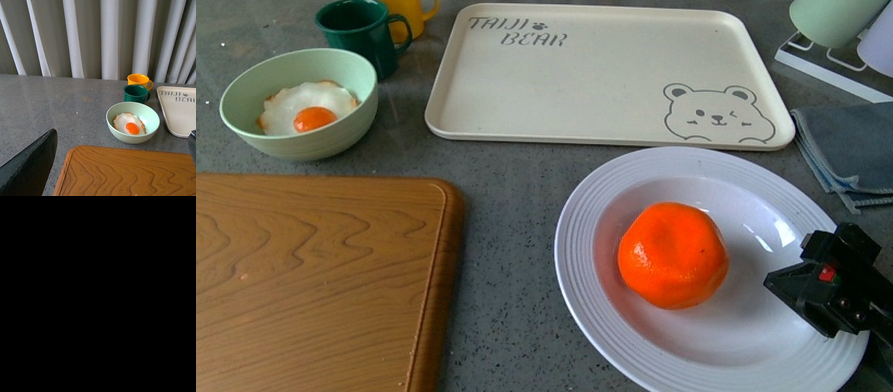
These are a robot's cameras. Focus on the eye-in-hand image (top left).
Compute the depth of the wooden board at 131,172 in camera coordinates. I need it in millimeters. About 311 mm.
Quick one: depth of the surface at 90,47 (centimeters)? About 66 cm.
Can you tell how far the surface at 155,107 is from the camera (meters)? About 0.52 m.
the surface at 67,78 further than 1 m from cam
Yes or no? No.
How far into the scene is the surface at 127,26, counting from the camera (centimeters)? About 58 cm.
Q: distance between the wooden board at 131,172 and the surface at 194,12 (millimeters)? About 513 mm.
